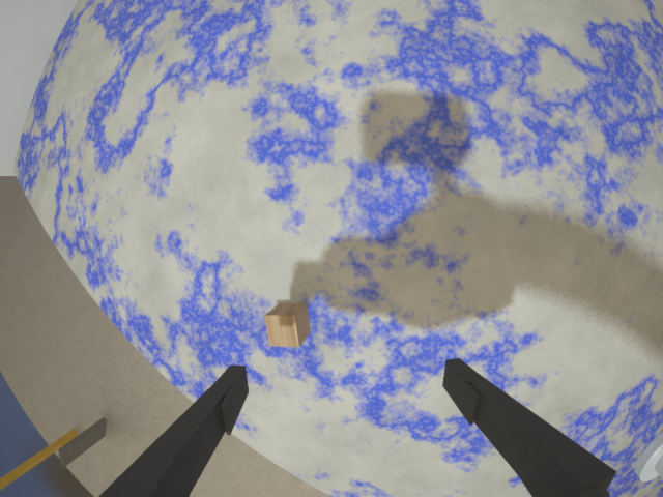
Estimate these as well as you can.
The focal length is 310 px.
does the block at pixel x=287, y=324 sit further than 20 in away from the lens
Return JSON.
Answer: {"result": false}
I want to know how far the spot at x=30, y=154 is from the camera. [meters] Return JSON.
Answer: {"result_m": 0.34}
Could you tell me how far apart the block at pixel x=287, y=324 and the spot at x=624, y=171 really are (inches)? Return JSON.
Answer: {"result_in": 12}
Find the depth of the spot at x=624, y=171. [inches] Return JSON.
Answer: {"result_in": 7}
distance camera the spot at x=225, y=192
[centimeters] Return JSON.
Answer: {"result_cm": 25}
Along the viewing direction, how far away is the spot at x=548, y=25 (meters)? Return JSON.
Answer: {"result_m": 0.17}
